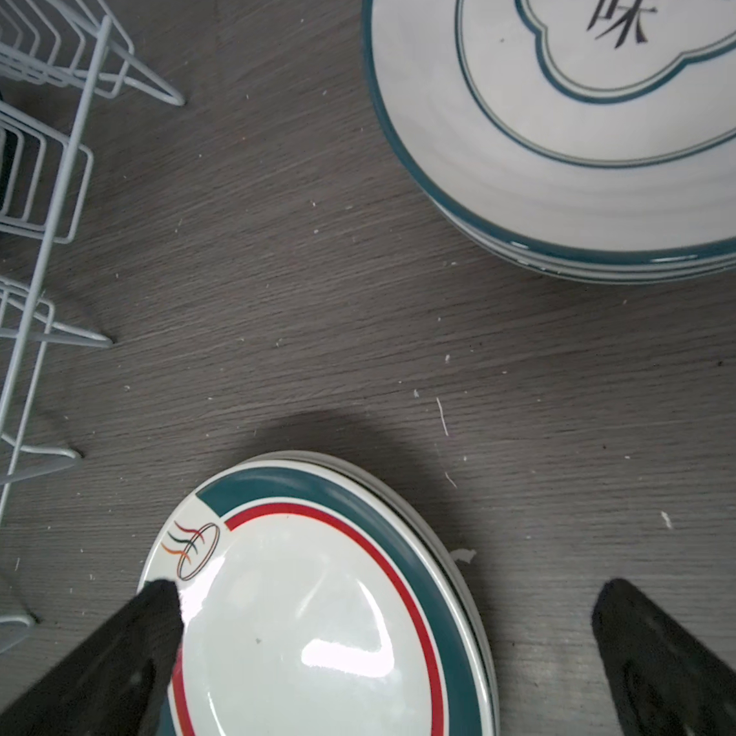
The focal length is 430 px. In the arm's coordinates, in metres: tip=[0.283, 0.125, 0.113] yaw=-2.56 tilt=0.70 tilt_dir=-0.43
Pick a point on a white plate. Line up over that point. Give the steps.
White plate: pixel (610, 131)
Spot straight below the gripper: (493, 507)
Gap right in the picture ≈ 0.050 m
Gap up in the picture ≈ 0.129 m
Picture right, in the arm's axes = (cos(yaw), sin(yaw)) = (cos(-2.56), sin(-2.56)) = (-0.836, -0.549)
Picture up, in the arm's axes = (-sin(yaw), cos(yaw)) = (0.549, -0.836)
Move = gap right × picture right + gap up × picture up = 0.050 × (-0.836, -0.549) + 0.129 × (0.549, -0.836) = (0.029, -0.135) m
Goal = tip + move = (0.283, 0.125) + (0.029, -0.135) = (0.312, -0.010) m
Length of the move = √(0.029² + (-0.135)²) = 0.138 m
Already lined up (within 0.02 m)? 0.138 ≥ 0.02, so no
